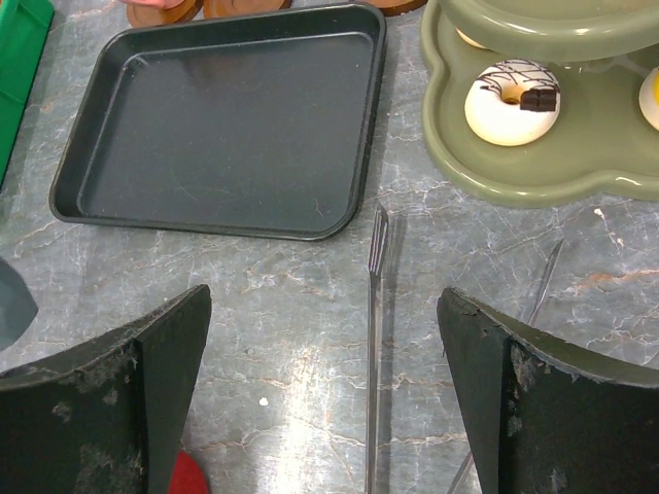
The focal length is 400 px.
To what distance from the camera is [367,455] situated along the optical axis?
285 mm

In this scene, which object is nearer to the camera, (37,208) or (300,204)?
(300,204)

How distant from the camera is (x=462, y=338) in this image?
0.407ft

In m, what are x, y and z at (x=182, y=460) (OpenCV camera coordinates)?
(-0.110, 0.161, 0.304)

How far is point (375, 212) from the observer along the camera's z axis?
339 mm

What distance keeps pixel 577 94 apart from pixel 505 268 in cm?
15.1

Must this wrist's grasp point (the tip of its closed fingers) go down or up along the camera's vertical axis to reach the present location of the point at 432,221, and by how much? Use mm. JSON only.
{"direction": "up", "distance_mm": 39}

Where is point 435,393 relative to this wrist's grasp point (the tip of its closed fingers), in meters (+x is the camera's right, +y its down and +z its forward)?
(0.078, 0.085, 0.136)

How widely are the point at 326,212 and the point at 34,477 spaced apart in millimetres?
299

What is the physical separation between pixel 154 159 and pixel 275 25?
0.190 meters

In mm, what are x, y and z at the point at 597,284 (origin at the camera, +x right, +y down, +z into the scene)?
(186, 25, 275)

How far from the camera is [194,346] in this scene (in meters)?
0.134

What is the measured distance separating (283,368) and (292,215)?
131 millimetres

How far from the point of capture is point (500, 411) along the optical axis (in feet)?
0.321

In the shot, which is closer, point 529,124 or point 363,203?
point 529,124

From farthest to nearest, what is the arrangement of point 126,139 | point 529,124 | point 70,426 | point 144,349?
point 126,139 > point 529,124 > point 144,349 > point 70,426

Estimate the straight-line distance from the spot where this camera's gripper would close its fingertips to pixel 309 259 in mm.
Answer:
195

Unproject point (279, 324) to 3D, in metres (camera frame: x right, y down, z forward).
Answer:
(-0.040, 0.063, 0.335)

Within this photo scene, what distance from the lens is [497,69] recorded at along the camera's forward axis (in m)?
0.308

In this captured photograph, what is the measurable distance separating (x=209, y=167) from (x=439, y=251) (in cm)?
24.1

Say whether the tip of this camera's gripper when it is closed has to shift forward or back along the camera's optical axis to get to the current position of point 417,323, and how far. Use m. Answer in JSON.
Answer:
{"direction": "forward", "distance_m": 0.153}

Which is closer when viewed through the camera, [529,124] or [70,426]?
[70,426]

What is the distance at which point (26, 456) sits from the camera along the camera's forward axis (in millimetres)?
61

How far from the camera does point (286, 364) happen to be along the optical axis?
0.323 meters

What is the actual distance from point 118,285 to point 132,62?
0.282 m

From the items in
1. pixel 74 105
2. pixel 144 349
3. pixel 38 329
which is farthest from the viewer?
pixel 74 105

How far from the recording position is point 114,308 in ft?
1.277
